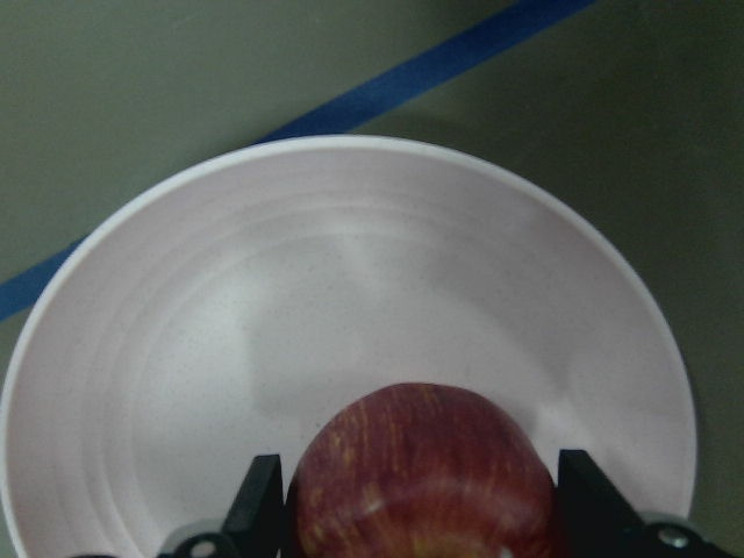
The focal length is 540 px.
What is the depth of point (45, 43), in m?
0.150
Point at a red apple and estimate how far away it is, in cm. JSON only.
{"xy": [422, 471], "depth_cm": 12.4}
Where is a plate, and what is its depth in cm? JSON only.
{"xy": [291, 278], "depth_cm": 16.1}
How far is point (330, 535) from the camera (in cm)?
12.1
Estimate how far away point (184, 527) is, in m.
0.177
